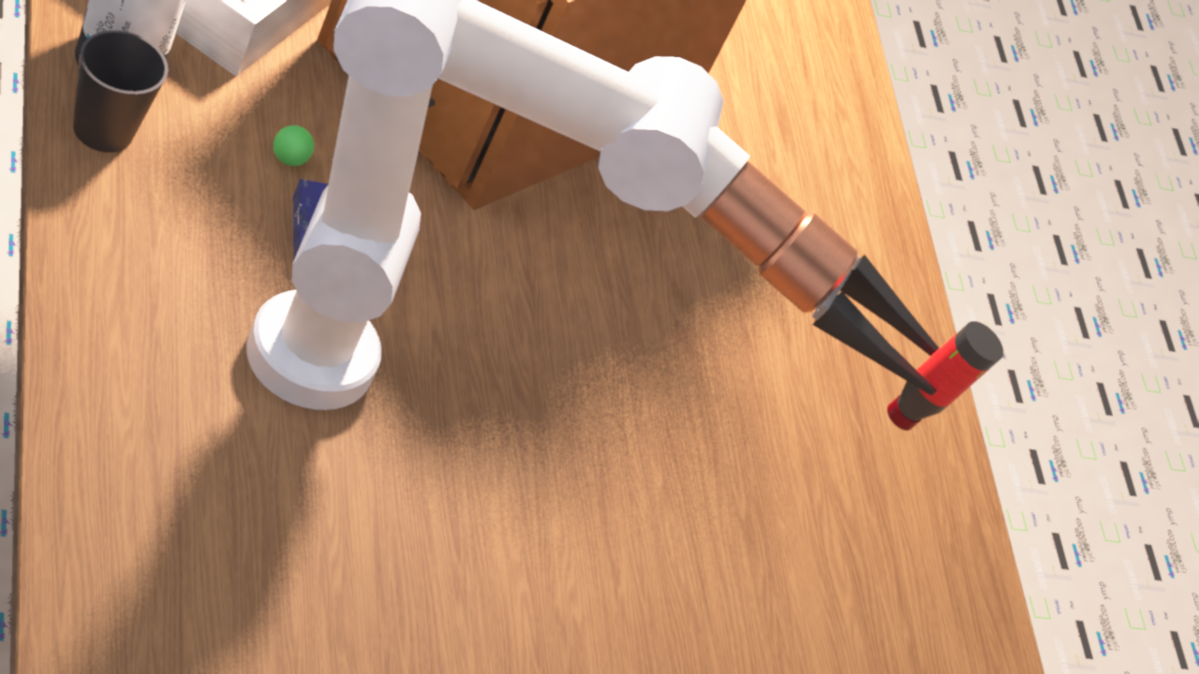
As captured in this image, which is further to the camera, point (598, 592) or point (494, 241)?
point (494, 241)

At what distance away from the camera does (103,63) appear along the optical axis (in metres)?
2.672

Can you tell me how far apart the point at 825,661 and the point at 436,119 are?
664mm

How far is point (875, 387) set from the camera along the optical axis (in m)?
2.832

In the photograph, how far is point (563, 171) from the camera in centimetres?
288.0

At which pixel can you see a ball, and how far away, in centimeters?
(293, 145), 272.3 centimeters

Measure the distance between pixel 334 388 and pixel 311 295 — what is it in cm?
11.3

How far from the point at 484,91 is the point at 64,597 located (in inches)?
21.62

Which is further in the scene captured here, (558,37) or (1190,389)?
(1190,389)

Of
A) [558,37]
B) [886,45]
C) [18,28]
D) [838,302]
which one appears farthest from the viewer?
[886,45]

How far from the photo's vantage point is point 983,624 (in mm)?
2670

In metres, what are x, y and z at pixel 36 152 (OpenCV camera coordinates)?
(-0.534, -0.175, 2.648)

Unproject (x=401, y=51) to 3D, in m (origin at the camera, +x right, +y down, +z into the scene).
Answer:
(-0.160, -0.230, 2.254)

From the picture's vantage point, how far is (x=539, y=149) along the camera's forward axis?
9.177 ft

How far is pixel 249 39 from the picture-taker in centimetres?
277.1

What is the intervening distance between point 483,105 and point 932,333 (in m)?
0.548

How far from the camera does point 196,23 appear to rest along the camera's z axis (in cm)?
279.7

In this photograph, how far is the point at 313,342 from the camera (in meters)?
2.526
